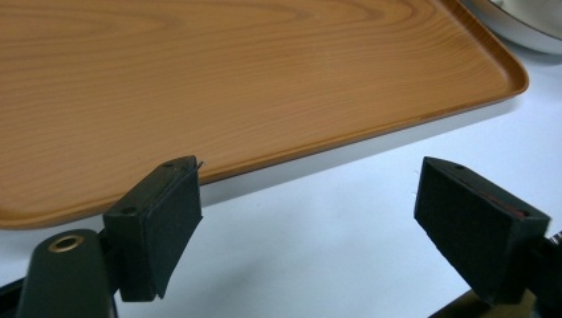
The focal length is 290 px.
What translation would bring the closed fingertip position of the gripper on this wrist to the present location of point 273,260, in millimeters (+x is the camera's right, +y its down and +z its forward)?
(-13, 40, 22)

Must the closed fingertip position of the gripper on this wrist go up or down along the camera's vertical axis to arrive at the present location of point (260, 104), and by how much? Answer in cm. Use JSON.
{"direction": "up", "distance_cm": 4.1}

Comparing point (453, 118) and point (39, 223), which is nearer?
point (39, 223)

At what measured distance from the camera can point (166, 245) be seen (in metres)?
0.074

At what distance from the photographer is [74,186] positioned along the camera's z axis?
13.0 centimetres

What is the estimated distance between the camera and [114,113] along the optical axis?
15.2 cm

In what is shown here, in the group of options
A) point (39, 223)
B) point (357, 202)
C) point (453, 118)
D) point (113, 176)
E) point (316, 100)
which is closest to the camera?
point (39, 223)

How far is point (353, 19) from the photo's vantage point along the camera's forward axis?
24.5cm

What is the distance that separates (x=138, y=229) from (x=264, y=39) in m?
0.178

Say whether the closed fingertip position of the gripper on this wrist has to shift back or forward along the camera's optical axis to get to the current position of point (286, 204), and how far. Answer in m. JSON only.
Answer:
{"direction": "forward", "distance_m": 0.038}

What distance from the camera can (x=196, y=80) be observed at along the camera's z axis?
175 mm

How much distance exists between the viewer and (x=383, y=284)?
0.143 metres

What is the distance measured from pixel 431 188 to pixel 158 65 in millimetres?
162

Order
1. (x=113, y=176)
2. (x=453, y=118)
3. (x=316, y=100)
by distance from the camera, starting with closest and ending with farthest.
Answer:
(x=113, y=176) < (x=316, y=100) < (x=453, y=118)

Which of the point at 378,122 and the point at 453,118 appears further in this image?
the point at 453,118

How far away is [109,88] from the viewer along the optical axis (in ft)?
0.520

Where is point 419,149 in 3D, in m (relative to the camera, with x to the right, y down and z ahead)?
(0.093, -0.007, 0.193)

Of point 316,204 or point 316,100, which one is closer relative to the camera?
point 316,204

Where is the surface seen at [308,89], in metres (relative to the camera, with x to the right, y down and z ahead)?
(0.018, -0.047, 0.193)

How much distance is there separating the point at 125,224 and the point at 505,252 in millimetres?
86

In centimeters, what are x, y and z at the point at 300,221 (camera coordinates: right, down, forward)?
(1.0, 3.2, 14.8)

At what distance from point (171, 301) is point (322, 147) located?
0.107 m

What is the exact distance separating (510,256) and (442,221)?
0.068 feet

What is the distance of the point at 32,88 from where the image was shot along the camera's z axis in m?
0.148

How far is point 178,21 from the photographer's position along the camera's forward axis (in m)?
0.196

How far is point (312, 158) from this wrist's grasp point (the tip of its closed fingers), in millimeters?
56

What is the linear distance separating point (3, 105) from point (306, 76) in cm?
16.7
